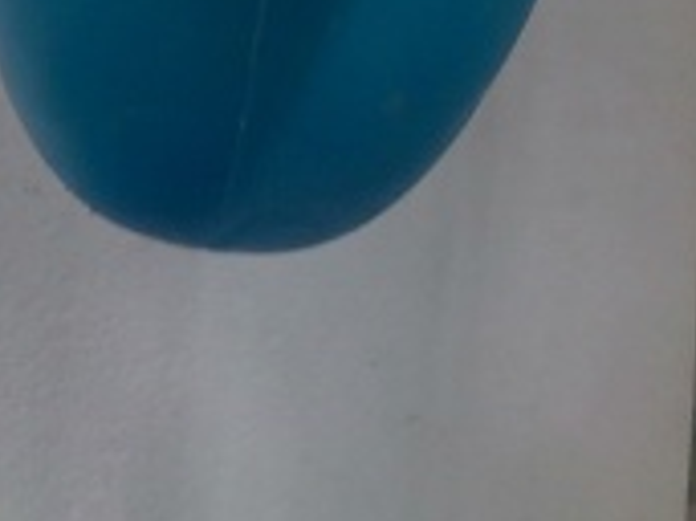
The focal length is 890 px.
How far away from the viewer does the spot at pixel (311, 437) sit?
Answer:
The spot at pixel (311, 437) sits about 27.0 cm away.
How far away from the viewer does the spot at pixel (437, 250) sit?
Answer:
The spot at pixel (437, 250) sits about 27.5 cm away.
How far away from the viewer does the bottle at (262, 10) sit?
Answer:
The bottle at (262, 10) sits about 10.9 cm away.
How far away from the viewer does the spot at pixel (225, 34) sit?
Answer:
The spot at pixel (225, 34) sits about 11.1 cm away.
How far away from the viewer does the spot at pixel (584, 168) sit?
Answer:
The spot at pixel (584, 168) sits about 28.4 cm away.
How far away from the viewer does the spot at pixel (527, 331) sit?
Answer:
The spot at pixel (527, 331) sits about 28.3 cm away.
